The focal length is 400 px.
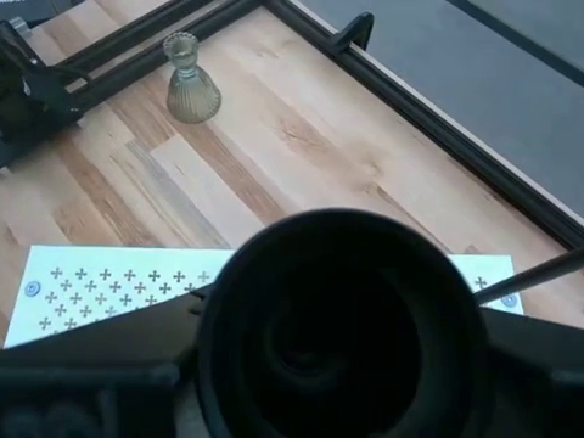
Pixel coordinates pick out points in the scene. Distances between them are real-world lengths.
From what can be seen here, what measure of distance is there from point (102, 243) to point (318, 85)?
330 mm

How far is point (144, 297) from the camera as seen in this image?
24.4cm

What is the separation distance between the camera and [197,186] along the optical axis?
0.45m

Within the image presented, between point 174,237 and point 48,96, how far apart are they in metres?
0.24

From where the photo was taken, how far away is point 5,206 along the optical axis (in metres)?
0.43

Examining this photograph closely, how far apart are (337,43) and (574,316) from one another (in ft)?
1.35

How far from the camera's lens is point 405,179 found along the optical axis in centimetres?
47.0

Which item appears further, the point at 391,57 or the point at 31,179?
the point at 391,57

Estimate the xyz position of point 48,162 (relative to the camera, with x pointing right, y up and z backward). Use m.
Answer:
(-0.294, 0.068, -0.452)

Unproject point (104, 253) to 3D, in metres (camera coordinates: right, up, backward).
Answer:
(-0.125, -0.023, -0.253)

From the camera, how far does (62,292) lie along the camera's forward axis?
0.790 feet

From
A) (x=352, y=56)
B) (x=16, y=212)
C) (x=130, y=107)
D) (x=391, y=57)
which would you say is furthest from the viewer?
(x=391, y=57)

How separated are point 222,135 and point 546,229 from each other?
38.1 centimetres

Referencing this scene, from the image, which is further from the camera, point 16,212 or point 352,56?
point 352,56

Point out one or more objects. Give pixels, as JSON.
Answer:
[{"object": "black candle stick holder", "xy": [340, 323]}]

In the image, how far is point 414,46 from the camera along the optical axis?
176.8 centimetres

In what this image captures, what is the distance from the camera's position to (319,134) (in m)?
0.49

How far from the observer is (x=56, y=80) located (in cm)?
47.0
